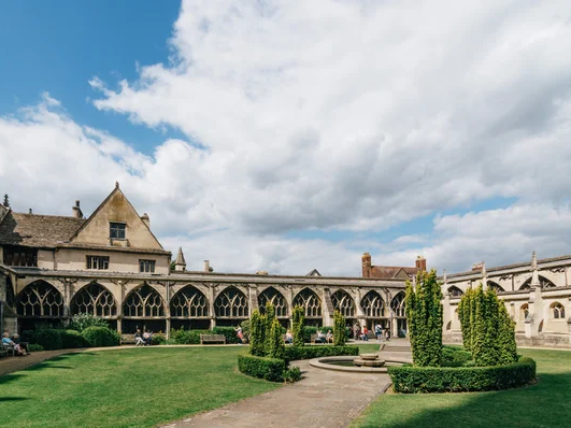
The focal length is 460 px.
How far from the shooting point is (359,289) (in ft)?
162

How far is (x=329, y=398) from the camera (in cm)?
1498

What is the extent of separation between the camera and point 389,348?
3466cm

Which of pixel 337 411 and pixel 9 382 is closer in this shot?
pixel 337 411

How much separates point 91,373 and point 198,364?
5385mm

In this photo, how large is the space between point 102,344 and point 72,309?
492 centimetres

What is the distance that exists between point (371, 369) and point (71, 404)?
41.8ft

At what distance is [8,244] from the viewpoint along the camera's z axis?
36.5m

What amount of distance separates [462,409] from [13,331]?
28981mm

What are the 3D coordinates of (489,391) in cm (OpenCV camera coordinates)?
(694, 605, 1584)

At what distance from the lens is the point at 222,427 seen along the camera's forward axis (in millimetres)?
11110

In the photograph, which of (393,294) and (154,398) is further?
(393,294)

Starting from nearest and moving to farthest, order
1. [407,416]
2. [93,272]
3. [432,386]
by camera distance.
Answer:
[407,416]
[432,386]
[93,272]

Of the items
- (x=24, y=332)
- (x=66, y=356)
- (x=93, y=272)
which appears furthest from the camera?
(x=93, y=272)

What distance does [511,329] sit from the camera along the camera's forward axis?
60.5ft

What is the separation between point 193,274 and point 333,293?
14738 millimetres

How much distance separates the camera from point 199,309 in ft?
136

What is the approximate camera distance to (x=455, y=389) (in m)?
15.9

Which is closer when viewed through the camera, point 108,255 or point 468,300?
point 468,300

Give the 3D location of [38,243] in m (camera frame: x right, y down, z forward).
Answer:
(-20.48, 2.46, 37.81)

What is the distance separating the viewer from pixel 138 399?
45.9ft

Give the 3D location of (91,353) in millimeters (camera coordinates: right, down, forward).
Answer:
(-12005, 8642, 28387)

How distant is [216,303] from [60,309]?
13081mm
